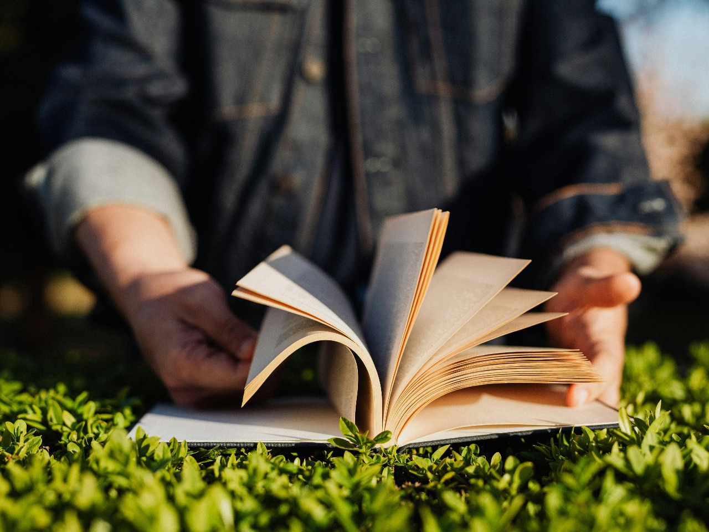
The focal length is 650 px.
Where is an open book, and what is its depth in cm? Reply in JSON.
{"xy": [397, 351], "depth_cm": 32.5}
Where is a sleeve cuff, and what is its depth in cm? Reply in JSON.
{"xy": [103, 186], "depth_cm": 50.7}
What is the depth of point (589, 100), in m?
0.610
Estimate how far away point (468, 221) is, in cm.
64.9
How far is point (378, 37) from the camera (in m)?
0.619
